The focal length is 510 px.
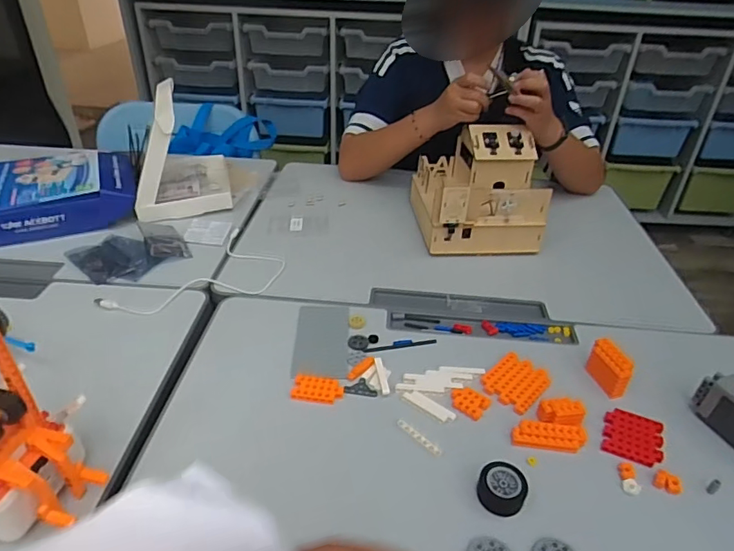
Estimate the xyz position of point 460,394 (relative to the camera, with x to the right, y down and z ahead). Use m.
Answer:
(0.103, 0.131, 0.562)

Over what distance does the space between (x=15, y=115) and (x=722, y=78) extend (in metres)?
2.454

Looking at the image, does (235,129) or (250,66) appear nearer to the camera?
(235,129)

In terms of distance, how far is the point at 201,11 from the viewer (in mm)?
1812

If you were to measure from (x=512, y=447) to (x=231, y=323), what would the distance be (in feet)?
1.201

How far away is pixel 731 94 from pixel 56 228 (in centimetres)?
228.5

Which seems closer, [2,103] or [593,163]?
[593,163]

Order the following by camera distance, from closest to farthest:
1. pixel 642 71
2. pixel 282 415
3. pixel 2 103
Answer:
pixel 282 415
pixel 2 103
pixel 642 71

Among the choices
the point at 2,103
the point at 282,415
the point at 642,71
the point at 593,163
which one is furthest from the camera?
the point at 642,71

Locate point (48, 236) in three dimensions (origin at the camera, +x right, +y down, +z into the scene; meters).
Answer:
(-0.492, -0.060, 0.791)

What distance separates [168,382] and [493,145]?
58.6 cm

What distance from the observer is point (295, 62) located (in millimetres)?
1880

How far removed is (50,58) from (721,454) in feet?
6.173

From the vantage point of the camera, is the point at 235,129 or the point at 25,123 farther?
the point at 25,123

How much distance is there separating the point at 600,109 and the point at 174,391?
1.896 metres

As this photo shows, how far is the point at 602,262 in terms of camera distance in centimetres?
97.1

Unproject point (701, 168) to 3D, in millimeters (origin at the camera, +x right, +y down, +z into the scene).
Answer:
(1340, -430, 2049)

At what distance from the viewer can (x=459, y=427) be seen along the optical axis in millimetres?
529

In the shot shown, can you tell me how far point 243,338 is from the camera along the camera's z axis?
2.068 ft

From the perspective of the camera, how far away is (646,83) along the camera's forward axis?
1859 millimetres

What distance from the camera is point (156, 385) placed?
0.567 metres

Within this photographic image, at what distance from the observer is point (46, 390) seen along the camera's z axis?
54.9 centimetres

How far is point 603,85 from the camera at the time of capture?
186.9 centimetres
